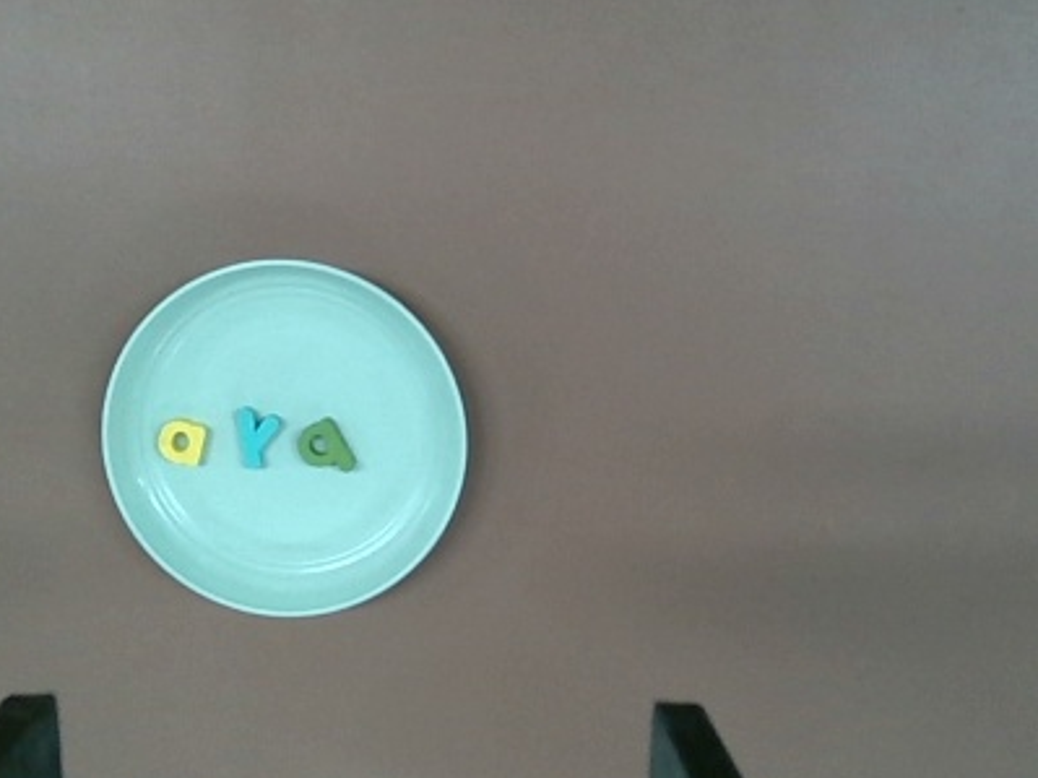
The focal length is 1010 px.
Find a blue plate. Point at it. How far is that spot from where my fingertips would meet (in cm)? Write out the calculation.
Where the fingertips would meet: at (364, 724), depth ≈ 16.4 cm
Blue plate: at (282, 420), depth ≈ 56.3 cm
Forward = object depth − fingertip depth = 56.3 − 16.4 = 39.9 cm
Right of the fingertips ≈ -7.2 cm
Down from the fingertips ≈ -2.5 cm
Total distance = √(forward² + right² + down²) = √(39.9² + (-7.2)² + (-2.5)²) = 40.6 cm
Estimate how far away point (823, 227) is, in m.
0.537
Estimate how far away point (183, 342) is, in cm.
55.4
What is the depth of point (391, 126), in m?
0.539
